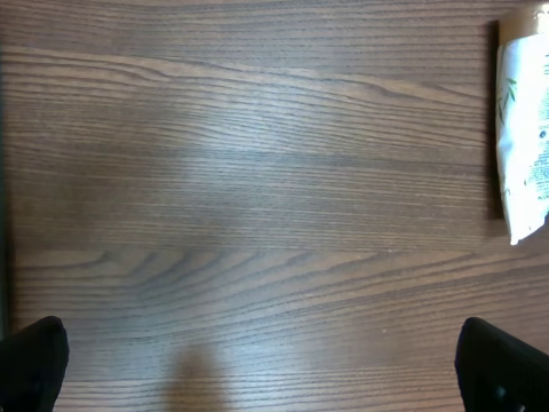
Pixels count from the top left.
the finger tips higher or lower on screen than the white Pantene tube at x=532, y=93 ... lower
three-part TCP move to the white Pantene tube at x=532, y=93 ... right: 25cm, up: 2cm, forward: 27cm
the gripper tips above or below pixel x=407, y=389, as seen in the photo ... above
